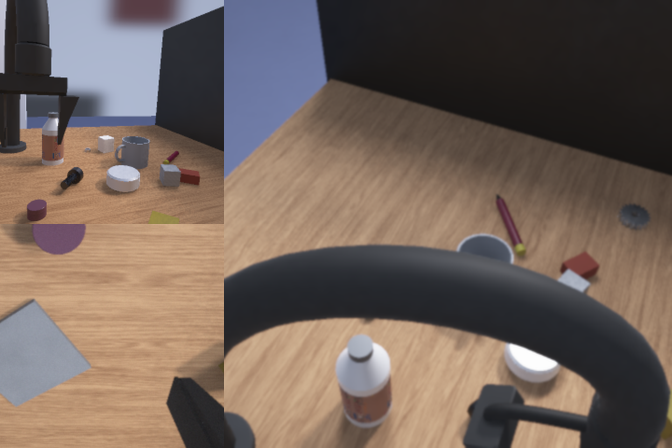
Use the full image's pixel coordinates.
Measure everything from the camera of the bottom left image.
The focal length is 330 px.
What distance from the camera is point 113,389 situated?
1.102ft

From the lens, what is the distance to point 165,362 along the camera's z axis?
12.82 inches

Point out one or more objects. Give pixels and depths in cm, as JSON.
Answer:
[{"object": "tile", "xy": [24, 354], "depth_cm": 28.3}, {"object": "cylinder", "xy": [58, 225], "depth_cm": 20.4}]

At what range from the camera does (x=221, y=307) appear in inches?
11.73

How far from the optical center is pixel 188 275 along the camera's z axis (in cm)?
27.3

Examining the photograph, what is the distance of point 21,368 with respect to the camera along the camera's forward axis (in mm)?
292

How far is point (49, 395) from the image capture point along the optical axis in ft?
1.070
